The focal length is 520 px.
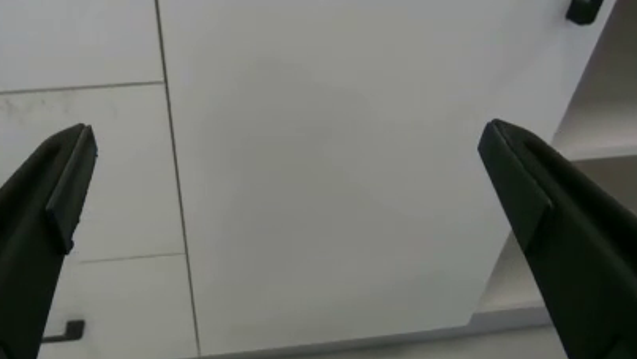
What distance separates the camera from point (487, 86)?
514 millimetres

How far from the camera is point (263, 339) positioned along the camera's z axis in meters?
0.701

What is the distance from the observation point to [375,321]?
0.729 m

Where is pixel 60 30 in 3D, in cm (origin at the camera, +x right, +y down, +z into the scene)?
(-20.4, -11.7, 38.6)

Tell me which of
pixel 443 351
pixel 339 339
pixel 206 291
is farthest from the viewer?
pixel 443 351

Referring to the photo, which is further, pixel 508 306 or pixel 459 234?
pixel 508 306

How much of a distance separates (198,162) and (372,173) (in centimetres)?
18.1

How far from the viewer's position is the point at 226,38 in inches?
16.59

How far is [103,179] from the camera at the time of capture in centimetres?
48.2

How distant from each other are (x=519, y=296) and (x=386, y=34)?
52.1 cm

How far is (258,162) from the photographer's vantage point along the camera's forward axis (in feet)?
1.672

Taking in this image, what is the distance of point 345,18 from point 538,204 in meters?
0.352

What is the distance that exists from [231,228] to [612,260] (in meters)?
0.490

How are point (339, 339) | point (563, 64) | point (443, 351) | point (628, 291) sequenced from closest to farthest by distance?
point (628, 291) → point (563, 64) → point (339, 339) → point (443, 351)

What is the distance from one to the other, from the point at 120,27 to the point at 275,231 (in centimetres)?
27.7

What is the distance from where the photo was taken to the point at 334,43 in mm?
446

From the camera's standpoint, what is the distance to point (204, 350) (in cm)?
69.2

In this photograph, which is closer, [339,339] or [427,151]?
[427,151]

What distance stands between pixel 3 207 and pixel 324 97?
0.400m

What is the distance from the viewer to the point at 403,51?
467 mm

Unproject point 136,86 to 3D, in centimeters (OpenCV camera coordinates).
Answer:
(-15.7, -8.0, 43.0)

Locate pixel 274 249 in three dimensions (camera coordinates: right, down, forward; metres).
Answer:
(-0.053, 0.080, 0.593)
